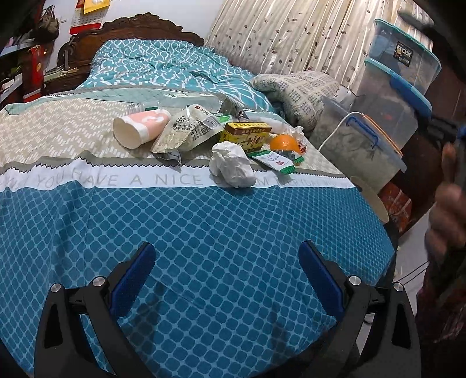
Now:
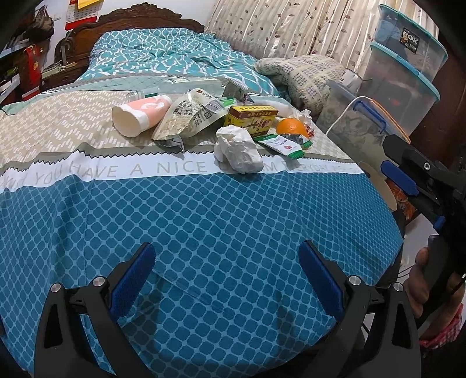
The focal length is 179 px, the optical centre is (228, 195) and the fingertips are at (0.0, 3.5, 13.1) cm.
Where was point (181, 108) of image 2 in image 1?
[179, 123]
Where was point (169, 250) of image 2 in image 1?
[166, 256]
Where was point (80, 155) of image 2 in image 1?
[82, 163]
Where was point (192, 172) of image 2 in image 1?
[188, 184]
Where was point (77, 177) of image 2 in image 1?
[79, 183]
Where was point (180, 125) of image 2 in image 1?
[178, 140]
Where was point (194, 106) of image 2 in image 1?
[192, 122]
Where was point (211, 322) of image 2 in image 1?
[204, 324]
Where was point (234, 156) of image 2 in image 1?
[229, 171]
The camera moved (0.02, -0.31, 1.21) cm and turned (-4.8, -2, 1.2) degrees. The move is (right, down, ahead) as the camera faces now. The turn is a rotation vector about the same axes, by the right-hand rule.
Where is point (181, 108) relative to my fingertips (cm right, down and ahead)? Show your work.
In image 1: (179, 123)
Lens distortion: too large to triangulate
Estimated depth: about 23.4 cm
Right of the camera: about -6.9 cm
Down from the camera: about -12.8 cm
Offset = (right, down, depth) - fingertips = (-6.9, -12.8, 23.4) - (0.0, 3.5, 13.1) = (-6.9, -16.3, 10.3) cm
If I closed now, would that point be between the fingertips? no
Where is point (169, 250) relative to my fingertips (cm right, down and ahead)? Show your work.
In image 1: (166, 256)
Lens distortion: too large to triangulate
Estimated depth: about 14.2 cm
Right of the camera: about -5.0 cm
Down from the camera: about 4.7 cm
Offset = (right, down, depth) - fingertips = (-5.0, 4.7, 14.2) - (0.0, 3.5, 13.1) = (-5.0, 1.2, 1.1) cm
If I closed now, would that point be between the fingertips? maybe
